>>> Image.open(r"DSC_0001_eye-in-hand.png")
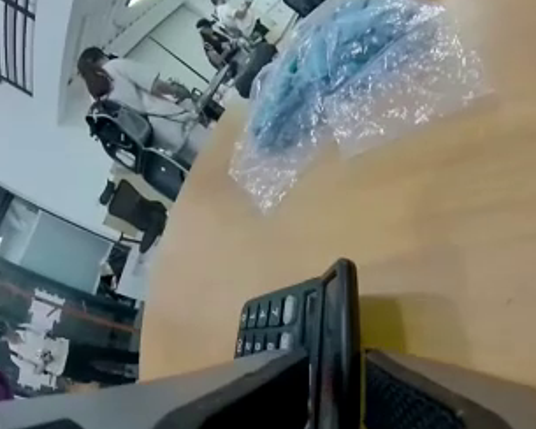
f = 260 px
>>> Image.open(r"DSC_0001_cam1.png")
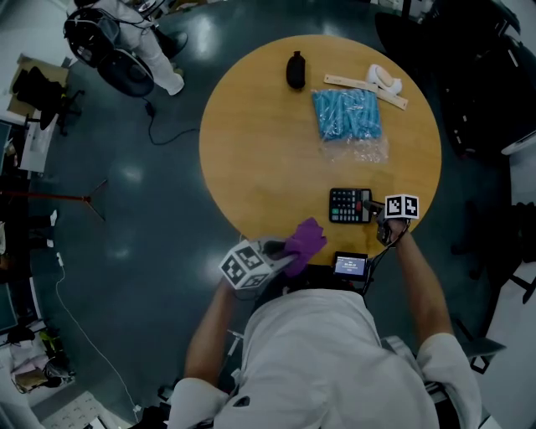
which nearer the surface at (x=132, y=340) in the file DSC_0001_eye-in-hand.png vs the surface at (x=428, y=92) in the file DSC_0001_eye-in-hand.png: the surface at (x=428, y=92) in the file DSC_0001_eye-in-hand.png
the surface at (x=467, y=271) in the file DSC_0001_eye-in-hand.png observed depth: 10 cm
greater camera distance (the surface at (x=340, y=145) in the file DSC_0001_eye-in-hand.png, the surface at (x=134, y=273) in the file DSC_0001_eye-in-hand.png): the surface at (x=134, y=273) in the file DSC_0001_eye-in-hand.png
